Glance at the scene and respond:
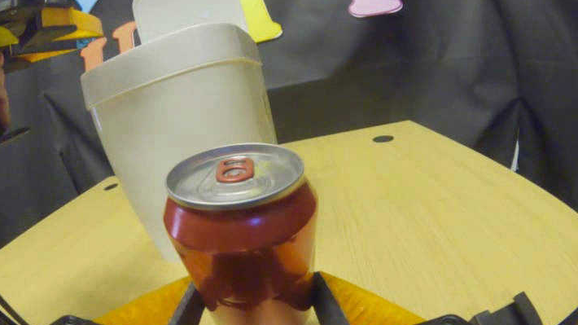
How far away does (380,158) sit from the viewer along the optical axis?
0.507 meters

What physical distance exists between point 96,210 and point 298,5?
2.794 ft

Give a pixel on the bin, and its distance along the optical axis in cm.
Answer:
(177, 120), 22.7 cm

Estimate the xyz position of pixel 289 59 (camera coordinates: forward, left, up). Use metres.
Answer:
(0.694, -0.007, 0.336)

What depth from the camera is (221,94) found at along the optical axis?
22.7 cm

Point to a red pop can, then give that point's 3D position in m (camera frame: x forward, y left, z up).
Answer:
[243, 239], at (0.079, 0.014, -0.028)

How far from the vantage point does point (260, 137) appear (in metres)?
0.269

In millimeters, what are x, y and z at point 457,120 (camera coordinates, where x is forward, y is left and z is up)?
(692, -535, 150)

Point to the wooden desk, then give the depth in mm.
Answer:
(430, 210), 301 mm

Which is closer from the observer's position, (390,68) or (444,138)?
(444,138)

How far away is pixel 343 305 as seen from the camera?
101 mm

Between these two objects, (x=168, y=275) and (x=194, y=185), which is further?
(x=168, y=275)

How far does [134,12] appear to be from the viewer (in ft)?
1.095

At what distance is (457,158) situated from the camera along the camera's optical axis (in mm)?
419

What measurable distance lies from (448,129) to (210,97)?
758 mm

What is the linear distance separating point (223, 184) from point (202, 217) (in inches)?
0.60

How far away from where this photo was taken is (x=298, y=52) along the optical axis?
2.242ft

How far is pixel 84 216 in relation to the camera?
1.652 ft

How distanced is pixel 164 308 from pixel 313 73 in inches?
28.36

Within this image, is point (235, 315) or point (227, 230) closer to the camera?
point (227, 230)
